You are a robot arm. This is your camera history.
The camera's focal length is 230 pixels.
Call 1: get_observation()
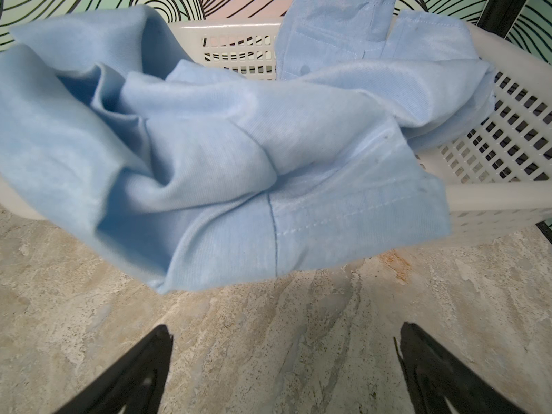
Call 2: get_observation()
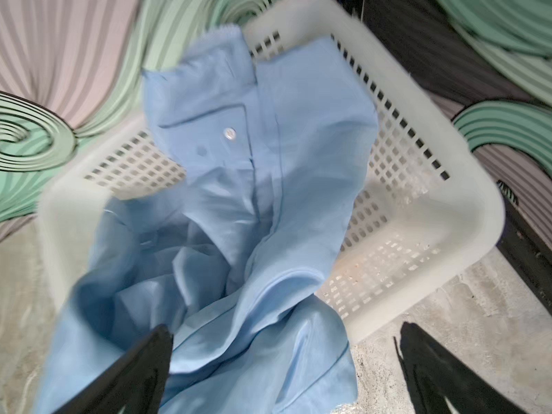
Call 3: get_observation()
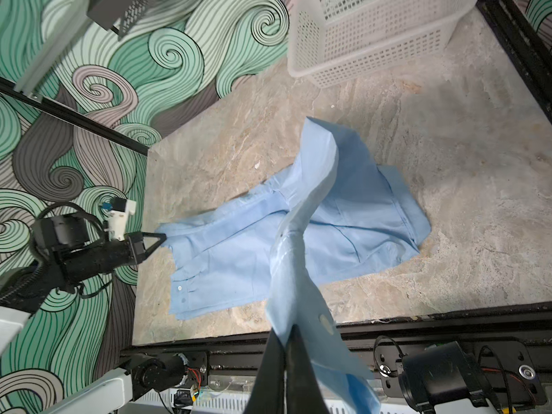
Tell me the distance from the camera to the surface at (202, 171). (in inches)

It's about 31.3 in away.

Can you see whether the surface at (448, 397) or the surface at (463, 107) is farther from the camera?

The surface at (463, 107), by depth.

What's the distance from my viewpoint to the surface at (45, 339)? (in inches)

About 26.4 in.

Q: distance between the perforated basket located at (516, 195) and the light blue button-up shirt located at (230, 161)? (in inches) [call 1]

Best guess: 4.9 in.

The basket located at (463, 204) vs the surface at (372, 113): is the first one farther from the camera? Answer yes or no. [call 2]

No.

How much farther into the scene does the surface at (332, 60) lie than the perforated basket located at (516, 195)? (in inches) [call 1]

5.9 in, approximately.

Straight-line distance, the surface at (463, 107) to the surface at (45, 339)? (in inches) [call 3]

It comes to 44.9 in.

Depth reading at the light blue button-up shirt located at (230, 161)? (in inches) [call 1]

It's 2.9 in away.

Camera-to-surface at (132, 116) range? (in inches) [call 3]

35.6 in from the camera.

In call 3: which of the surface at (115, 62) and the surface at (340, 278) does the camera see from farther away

The surface at (115, 62).

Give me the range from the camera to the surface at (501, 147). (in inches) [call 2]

It's about 10.1 in away.

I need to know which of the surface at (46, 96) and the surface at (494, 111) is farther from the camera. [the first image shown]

The surface at (494, 111), it's more distant.

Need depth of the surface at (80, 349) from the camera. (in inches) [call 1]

6.5 in.

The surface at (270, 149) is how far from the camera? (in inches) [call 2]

I'd say 9.0 in.

